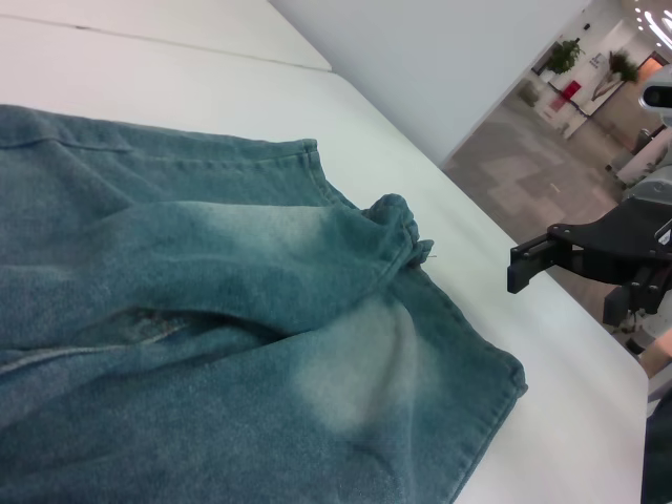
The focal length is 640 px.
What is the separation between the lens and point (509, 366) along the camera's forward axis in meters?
0.508

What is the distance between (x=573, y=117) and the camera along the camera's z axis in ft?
19.912

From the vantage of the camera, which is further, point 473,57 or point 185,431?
point 473,57

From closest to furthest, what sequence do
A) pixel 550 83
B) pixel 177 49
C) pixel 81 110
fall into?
pixel 81 110 → pixel 177 49 → pixel 550 83

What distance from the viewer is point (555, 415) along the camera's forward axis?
538 millimetres

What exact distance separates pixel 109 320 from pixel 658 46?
645.6cm

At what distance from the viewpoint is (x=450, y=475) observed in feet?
1.254

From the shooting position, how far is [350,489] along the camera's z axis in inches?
12.66

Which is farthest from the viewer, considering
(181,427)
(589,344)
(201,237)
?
(589,344)

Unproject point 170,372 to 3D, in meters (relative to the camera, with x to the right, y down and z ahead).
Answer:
(-0.073, 0.054, 0.299)

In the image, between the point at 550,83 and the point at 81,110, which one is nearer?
the point at 81,110

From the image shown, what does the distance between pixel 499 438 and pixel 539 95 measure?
614.2 cm

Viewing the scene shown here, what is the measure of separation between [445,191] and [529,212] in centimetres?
287.4

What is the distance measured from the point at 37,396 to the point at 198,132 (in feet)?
0.966

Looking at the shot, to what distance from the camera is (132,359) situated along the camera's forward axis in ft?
0.935

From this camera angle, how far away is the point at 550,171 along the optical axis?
15.352 feet

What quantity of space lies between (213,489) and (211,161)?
273mm

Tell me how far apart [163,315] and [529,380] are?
0.357 m

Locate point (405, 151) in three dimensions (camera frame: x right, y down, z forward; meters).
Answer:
(0.101, -0.135, 0.835)

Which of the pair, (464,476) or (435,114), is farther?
(435,114)

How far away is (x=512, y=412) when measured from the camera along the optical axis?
1.628ft

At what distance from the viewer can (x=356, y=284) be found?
442 mm

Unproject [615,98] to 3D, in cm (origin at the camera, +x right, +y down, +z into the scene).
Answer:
(267.7, -146.8, 602.5)
